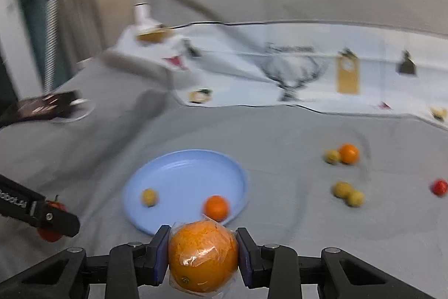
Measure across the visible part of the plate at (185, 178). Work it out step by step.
Actual span ≈ 19.6 cm
Edges: (122, 199), (247, 181)
Apparent span = sqrt((247 - 122)^2 + (199 - 181)^2) = 126 px
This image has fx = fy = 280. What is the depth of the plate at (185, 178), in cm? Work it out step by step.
Distance = focal length * actual span / apparent span = 280 * 19.6 / 126 = 43.6 cm
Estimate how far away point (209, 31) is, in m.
0.68
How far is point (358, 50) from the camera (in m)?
0.56
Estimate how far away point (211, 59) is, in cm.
70.7
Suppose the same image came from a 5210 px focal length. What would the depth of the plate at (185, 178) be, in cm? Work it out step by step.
Distance = focal length * actual span / apparent span = 5210 * 19.6 / 126 = 810.4 cm
